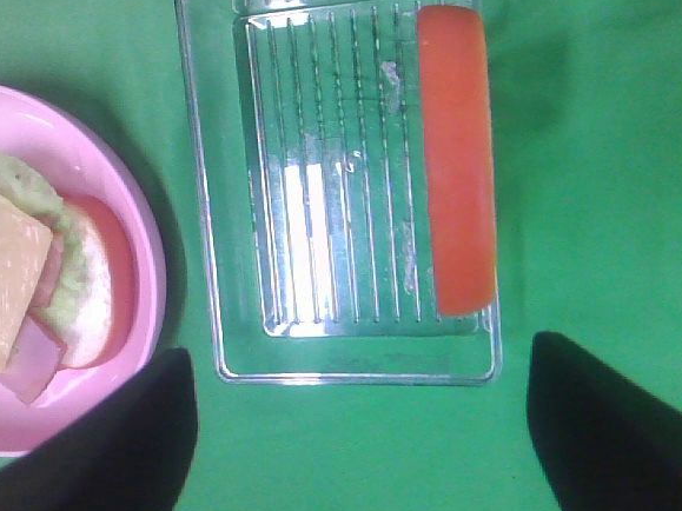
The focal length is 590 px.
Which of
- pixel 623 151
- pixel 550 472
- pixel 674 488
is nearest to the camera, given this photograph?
pixel 674 488

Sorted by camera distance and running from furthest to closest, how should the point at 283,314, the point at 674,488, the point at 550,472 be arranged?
the point at 283,314
the point at 550,472
the point at 674,488

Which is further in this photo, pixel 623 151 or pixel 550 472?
pixel 623 151

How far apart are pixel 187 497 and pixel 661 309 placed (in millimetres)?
282

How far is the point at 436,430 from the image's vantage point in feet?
1.055

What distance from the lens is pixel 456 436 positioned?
0.320 meters

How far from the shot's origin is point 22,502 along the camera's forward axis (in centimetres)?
7.0

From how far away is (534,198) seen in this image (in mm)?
293

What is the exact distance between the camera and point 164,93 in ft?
1.063

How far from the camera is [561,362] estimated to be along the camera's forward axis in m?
0.104

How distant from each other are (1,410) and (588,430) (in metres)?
0.365

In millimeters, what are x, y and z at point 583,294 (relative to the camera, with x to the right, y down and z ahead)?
(121, 20, 295)

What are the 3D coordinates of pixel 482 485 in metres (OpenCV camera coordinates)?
(0.075, 0.122, 0.321)

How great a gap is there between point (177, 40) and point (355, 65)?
0.099 metres

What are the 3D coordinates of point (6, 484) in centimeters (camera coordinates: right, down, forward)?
(-4.1, 2.8, 7.5)

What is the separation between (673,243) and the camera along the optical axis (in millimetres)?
283

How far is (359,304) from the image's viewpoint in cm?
31.9

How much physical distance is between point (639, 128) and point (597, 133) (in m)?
0.018

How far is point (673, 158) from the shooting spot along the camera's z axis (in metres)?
0.277

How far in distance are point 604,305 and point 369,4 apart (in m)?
0.193

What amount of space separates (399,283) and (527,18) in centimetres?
14.6

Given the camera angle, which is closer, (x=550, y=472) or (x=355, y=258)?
(x=550, y=472)
